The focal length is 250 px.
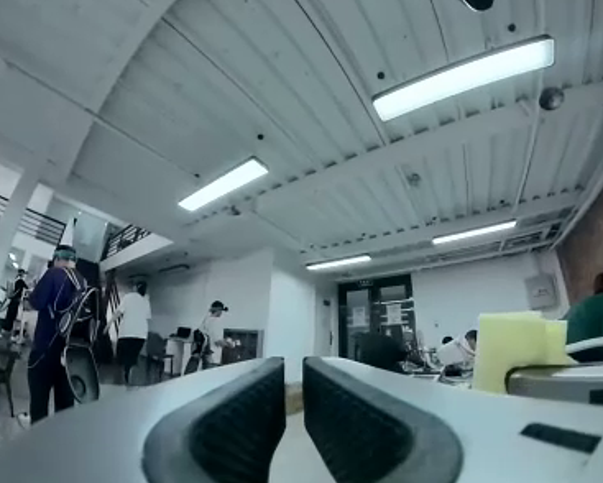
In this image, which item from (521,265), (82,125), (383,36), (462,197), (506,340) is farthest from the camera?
(521,265)

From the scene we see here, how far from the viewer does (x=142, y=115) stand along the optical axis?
180.2 cm

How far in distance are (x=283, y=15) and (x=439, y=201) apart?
281.4cm

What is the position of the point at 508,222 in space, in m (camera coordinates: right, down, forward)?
(2.733, -0.239, 2.736)

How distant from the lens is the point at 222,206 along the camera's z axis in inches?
127.84

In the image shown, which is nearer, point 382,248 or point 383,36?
point 383,36

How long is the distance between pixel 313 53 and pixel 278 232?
2767 millimetres

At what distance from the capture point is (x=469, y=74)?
43.05 inches

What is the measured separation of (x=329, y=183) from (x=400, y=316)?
127.84 inches

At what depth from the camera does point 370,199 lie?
3077 millimetres

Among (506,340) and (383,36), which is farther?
(383,36)

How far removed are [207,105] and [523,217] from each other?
4.17 m

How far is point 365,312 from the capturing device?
470.2cm

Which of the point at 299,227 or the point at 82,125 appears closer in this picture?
the point at 82,125

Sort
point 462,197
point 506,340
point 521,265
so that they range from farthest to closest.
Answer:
point 521,265
point 462,197
point 506,340

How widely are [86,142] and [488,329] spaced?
3214 millimetres

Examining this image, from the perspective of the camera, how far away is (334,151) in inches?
90.32

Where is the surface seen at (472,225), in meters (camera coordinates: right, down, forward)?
(2.520, -0.223, 3.255)

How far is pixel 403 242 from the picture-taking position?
381.8cm

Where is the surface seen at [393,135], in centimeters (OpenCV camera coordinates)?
(83.5, -95.5, 206.5)

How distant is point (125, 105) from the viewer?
5.507 ft

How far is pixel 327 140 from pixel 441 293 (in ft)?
12.42

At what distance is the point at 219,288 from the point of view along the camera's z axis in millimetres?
4496
